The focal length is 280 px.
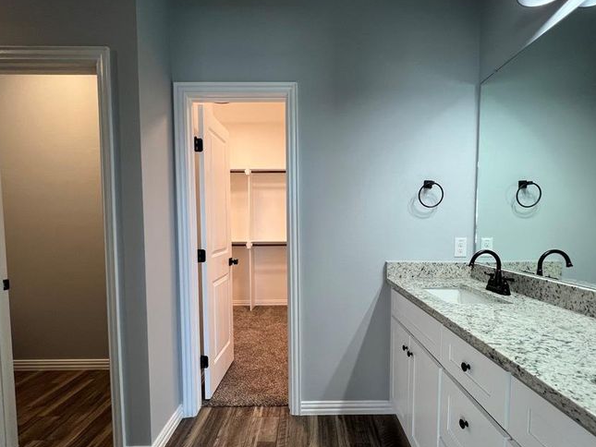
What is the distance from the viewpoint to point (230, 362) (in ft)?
8.06

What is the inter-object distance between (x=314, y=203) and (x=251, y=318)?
2452 millimetres

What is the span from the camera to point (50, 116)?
2.46 meters

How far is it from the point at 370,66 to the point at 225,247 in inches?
67.1

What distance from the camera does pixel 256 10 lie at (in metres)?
1.88

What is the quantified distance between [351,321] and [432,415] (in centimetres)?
73

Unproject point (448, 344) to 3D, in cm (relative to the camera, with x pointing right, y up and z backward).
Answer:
(60, -48, -106)

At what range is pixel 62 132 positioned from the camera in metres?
2.46

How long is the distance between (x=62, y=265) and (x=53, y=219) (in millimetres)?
393

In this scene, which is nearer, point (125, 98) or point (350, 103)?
point (125, 98)

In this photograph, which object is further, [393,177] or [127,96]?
[393,177]

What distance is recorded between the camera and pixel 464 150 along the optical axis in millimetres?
1834

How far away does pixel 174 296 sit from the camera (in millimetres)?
1816

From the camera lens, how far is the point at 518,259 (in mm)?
1542

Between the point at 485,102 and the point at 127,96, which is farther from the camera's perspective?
the point at 485,102

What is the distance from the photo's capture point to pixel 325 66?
1.87m

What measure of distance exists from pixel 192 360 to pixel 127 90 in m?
1.61

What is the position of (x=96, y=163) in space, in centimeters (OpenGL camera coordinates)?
(-166, 48, -249)

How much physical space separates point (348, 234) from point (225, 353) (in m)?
1.43

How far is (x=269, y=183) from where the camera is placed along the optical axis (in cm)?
413

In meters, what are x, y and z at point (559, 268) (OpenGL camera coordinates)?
(1.27, -0.22, -1.31)
